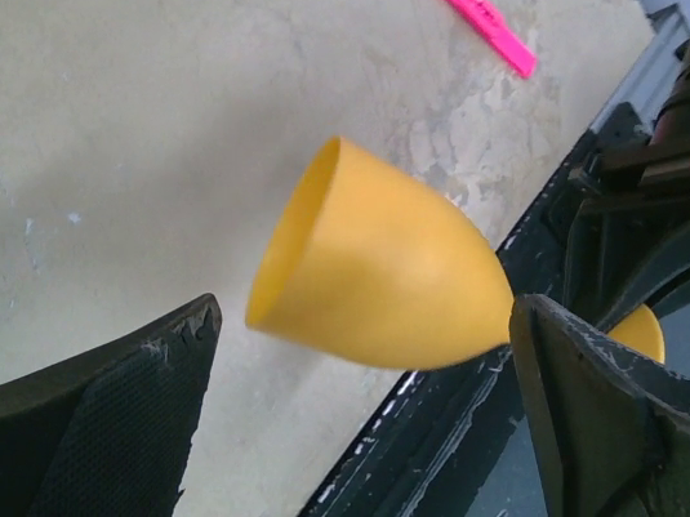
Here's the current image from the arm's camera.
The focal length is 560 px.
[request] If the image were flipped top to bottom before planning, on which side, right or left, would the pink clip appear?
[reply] Right
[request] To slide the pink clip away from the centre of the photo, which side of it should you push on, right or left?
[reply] Left
